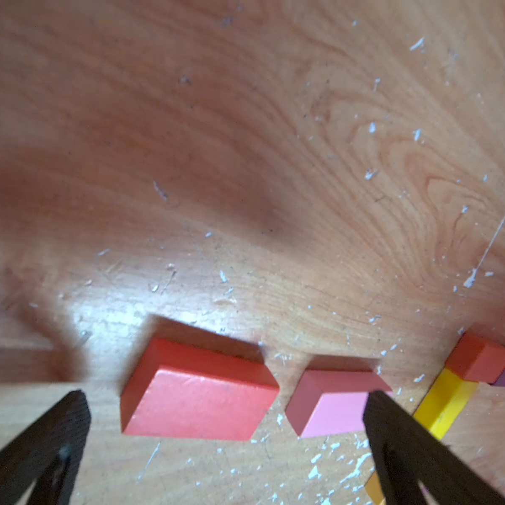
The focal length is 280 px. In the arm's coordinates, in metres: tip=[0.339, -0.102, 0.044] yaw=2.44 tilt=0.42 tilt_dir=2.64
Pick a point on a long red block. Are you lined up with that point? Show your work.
Long red block: at (196, 393)
Going straight down, the gripper lands at: (211, 376)
Gap right in the picture ≈ -0.006 m
Gap up in the picture ≈ -0.005 m
Picture right, in the arm's axes = (cos(yaw), sin(yaw)) = (cos(2.44), sin(2.44)) = (-0.764, 0.645)
Picture up, in the arm's axes = (-sin(yaw), cos(yaw)) = (-0.645, -0.764)
Move = gap right × picture right + gap up × picture up = -0.006 × (-0.764, 0.645) + (-0.005) × (-0.645, -0.764) = (0.008, 0.000) m
New position = tip + move = (0.339, -0.102) + (0.008, 0.000) = (0.347, -0.102) m
Length of the move = √(0.008² + 0.000²) = 0.008 m
Lined up (within 0.02 m)? 0.008 < 0.02, so yes
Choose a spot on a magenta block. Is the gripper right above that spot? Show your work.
Magenta block: at (328, 402)
Going straight down, the gripper lands at: (211, 376)
Gap right in the picture ≈ 0.061 m
Gap up in the picture ≈ -0.039 m
Picture right, in the arm's axes = (cos(yaw), sin(yaw)) = (cos(2.44), sin(2.44)) = (-0.764, 0.645)
Picture up, in the arm's axes = (-sin(yaw), cos(yaw)) = (-0.645, -0.764)
Move = gap right × picture right + gap up × picture up = 0.061 × (-0.764, 0.645) + (-0.039) × (-0.645, -0.764) = (-0.021, 0.069) m
New position = tip + move = (0.339, -0.102) + (-0.021, 0.069) = (0.318, -0.033) m
Length of the move = √((-0.021)² + 0.069²) = 0.072 m
Lined up (within 0.02 m)? 0.072 ≥ 0.02, so no
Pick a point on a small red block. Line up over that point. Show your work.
Small red block: at (479, 358)
Going straight down, the gripper lands at: (211, 376)
Gap right in the picture ≈ 0.202 m
Gap up in the picture ≈ -0.064 m (as if seen from straight overhead; perspective puts the point's pixel above the landing spot)
Picture right, in the arm's axes = (cos(yaw), sin(yaw)) = (cos(2.44), sin(2.44)) = (-0.764, 0.645)
Picture up, in the arm's axes = (-sin(yaw), cos(yaw)) = (-0.645, -0.764)
Move = gap right × picture right + gap up × picture up = 0.202 × (-0.764, 0.645) + (-0.064) × (-0.645, -0.764) = (-0.113, 0.179) m
New position = tip + move = (0.339, -0.102) + (-0.113, 0.179) = (0.226, 0.077) m
Length of the move = √((-0.113)² + 0.179²) = 0.212 m
Lined up already (within 0.02 m)? 0.212 ≥ 0.02, so no
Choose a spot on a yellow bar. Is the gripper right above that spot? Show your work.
Yellow bar: at (451, 392)
Going straight down, the gripper lands at: (211, 376)
Gap right in the picture ≈ 0.188 m
Gap up in the picture ≈ -0.091 m
Picture right, in the arm's axes = (cos(yaw), sin(yaw)) = (cos(2.44), sin(2.44)) = (-0.764, 0.645)
Picture up, in the arm's axes = (-sin(yaw), cos(yaw)) = (-0.645, -0.764)
Move = gap right × picture right + gap up × picture up = 0.188 × (-0.764, 0.645) + (-0.091) × (-0.645, -0.764) = (-0.085, 0.191) m
New position = tip + move = (0.339, -0.102) + (-0.085, 0.191) = (0.254, 0.089) m
Length of the move = √((-0.085)² + 0.191²) = 0.209 m
Lined up (within 0.02 m)? 0.209 ≥ 0.02, so no
